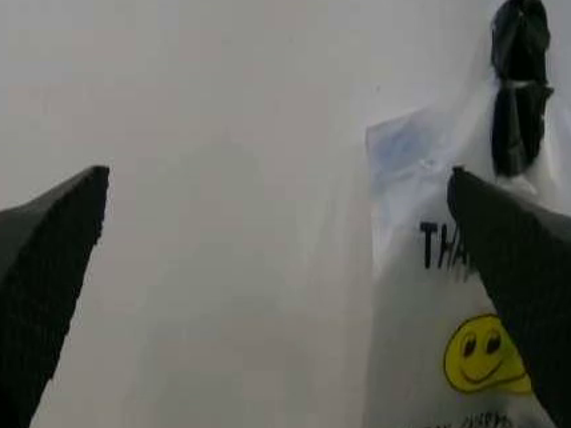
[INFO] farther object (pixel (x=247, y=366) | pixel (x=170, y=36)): pixel (x=247, y=366)
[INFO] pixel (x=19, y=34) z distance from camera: 349 mm
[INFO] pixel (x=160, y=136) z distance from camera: 386 mm
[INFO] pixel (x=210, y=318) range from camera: 423 mm
